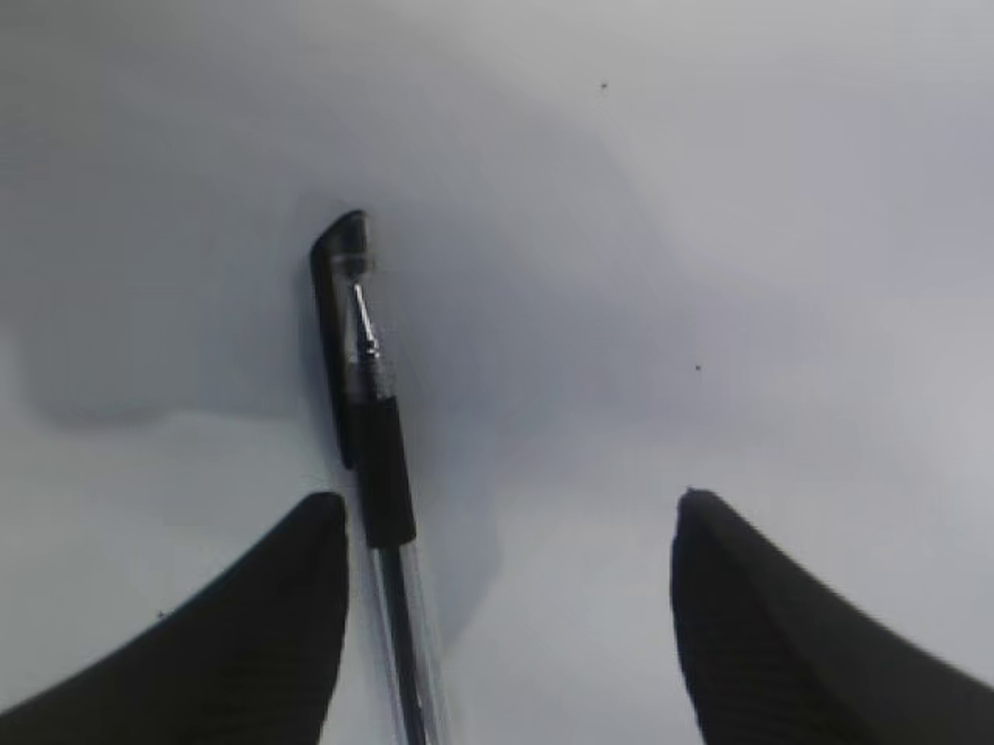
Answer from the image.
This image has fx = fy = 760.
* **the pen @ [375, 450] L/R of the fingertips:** left
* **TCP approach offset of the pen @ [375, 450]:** 4 centimeters
